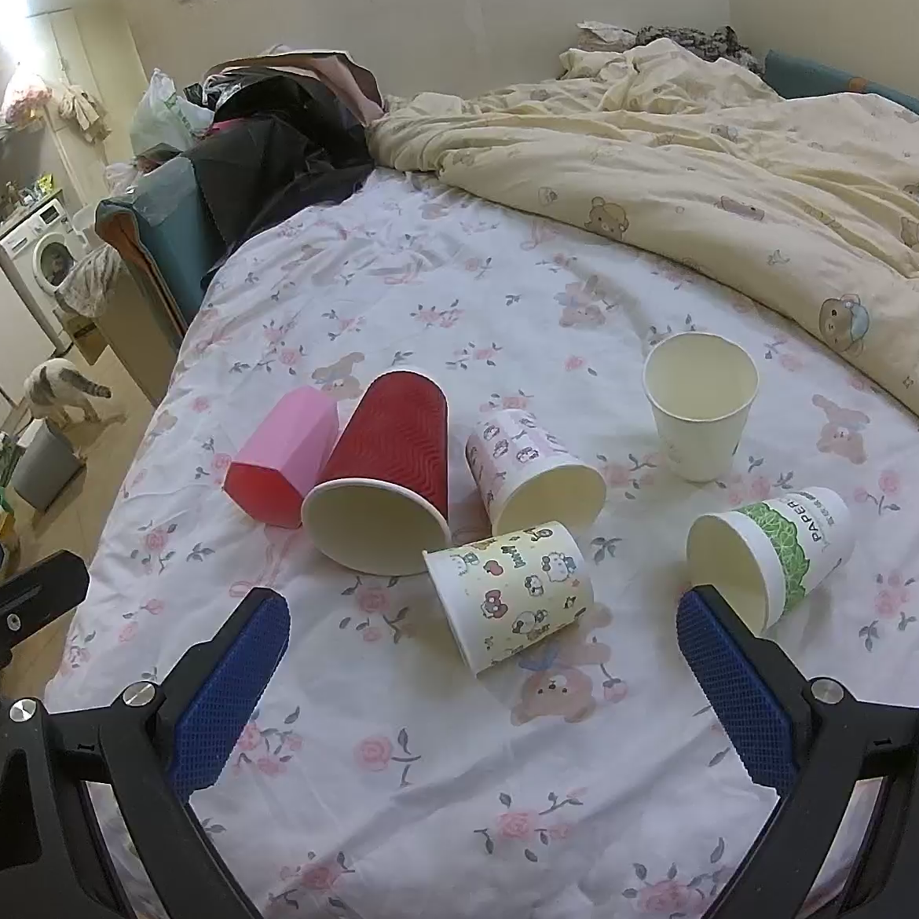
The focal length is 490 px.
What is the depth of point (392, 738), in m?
0.224
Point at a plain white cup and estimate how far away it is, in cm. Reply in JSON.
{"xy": [701, 381], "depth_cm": 28.2}
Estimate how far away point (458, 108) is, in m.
0.959
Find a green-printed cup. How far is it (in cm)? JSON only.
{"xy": [767, 554], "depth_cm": 19.2}
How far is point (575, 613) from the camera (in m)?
0.229
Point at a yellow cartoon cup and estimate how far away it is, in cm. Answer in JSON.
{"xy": [504, 590], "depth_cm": 21.5}
